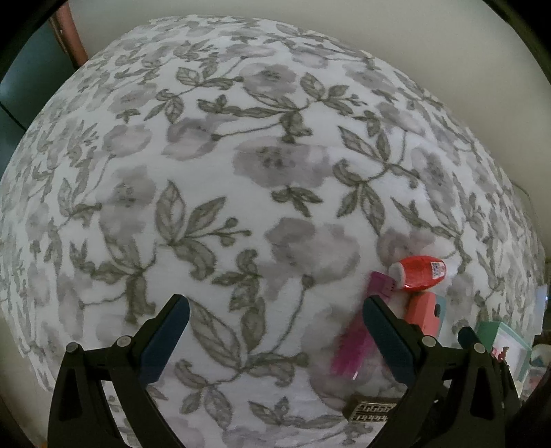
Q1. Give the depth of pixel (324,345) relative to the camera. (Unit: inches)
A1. 5.3

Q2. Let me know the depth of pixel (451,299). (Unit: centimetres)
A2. 14.6

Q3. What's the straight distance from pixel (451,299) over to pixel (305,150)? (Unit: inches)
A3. 7.8

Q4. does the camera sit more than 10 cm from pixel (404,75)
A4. yes

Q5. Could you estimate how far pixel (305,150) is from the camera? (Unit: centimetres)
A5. 16.1

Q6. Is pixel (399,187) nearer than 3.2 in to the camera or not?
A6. no

